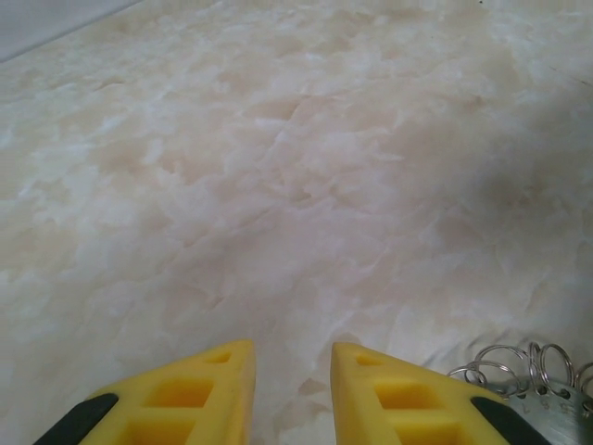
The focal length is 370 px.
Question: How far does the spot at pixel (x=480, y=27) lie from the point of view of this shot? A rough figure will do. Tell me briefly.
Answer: 317 millimeters.

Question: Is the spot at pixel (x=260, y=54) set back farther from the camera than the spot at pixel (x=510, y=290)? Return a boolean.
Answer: True

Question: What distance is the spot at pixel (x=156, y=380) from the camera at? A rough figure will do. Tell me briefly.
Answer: About 70 millimeters.

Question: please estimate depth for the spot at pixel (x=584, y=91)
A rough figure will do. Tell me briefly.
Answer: The spot at pixel (x=584, y=91) sits about 266 millimeters away.

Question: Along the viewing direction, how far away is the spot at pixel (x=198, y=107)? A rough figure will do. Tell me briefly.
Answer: It's roughly 299 millimeters from the lens.

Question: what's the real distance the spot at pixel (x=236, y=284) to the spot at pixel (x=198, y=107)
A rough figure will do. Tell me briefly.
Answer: Around 163 millimeters.

